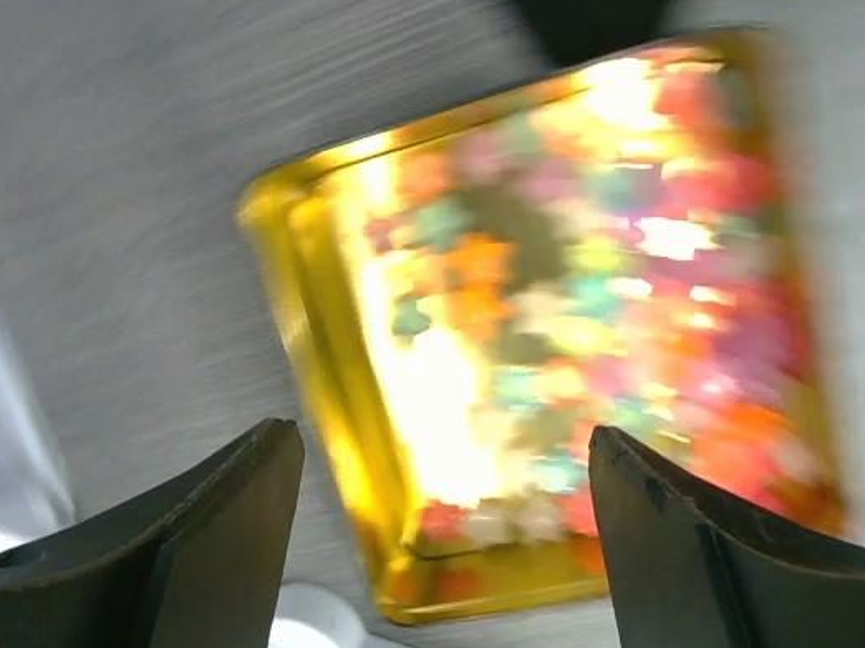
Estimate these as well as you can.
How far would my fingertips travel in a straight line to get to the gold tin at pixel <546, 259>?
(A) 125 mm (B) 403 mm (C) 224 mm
(A)
